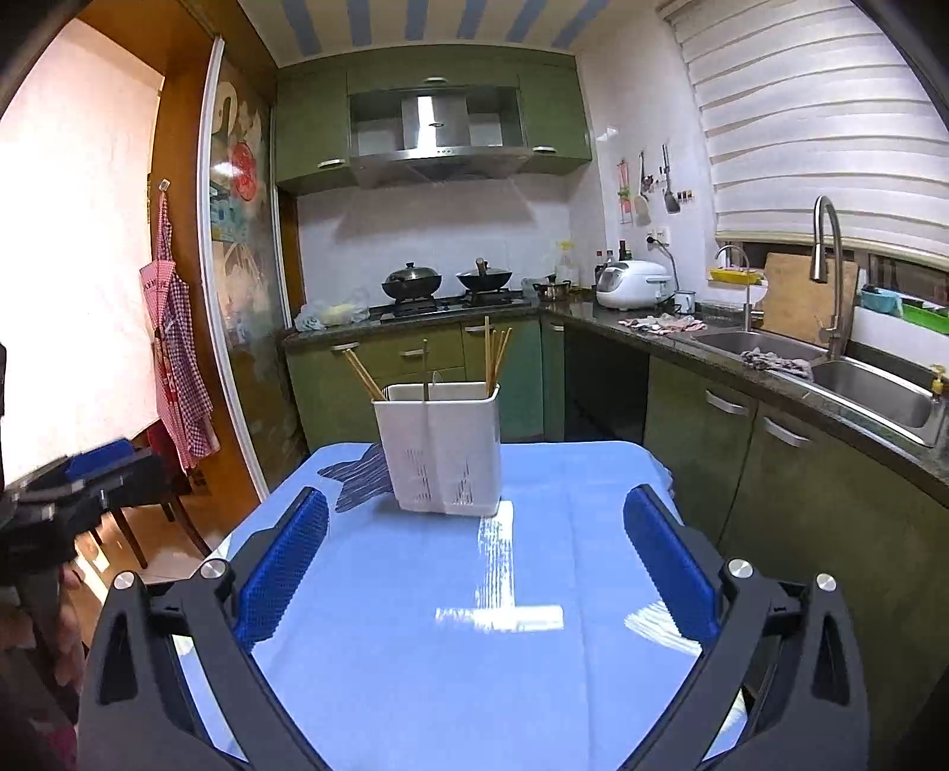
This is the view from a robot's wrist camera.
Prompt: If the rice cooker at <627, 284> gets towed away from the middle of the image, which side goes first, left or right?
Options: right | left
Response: right

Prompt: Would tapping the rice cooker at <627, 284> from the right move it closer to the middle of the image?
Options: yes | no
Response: yes

